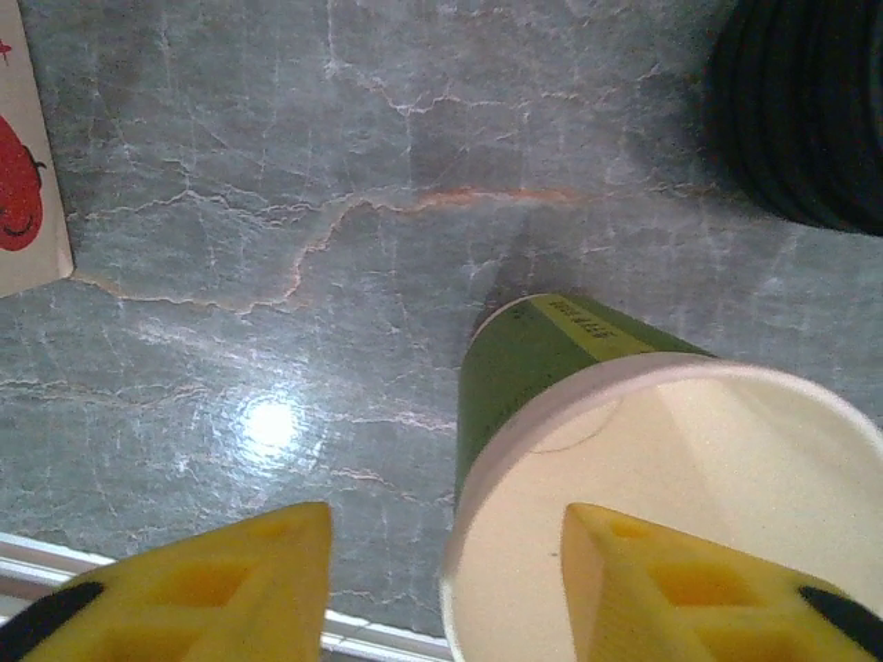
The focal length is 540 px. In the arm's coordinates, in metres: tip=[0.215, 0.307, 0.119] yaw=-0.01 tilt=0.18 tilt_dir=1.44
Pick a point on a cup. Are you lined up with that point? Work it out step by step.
Cup: at (552, 360)
Spot straight below the gripper: (441, 344)
Offset right in the picture ≈ 0.024 m
Offset up in the picture ≈ 0.020 m, after correcting for the viewing angle (in raw pixels, the point is below the landing spot)
Picture right, in the arm's axes = (cos(yaw), sin(yaw)) = (cos(-0.01), sin(-0.01)) = (1.000, -0.010)
Picture up, in the arm's axes = (-sin(yaw), cos(yaw)) = (0.010, 1.000)
Move = offset right × picture right + offset up × picture up = 0.024 × (1.000, -0.010) + 0.020 × (0.010, 1.000) = (0.024, 0.020) m
Goal = tip + move = (0.215, 0.307) + (0.024, 0.020) = (0.239, 0.327) m
Length of the move = √(0.024² + 0.020²) = 0.031 m
Lined up (within 0.02 m)? 0.031 ≥ 0.02, so no
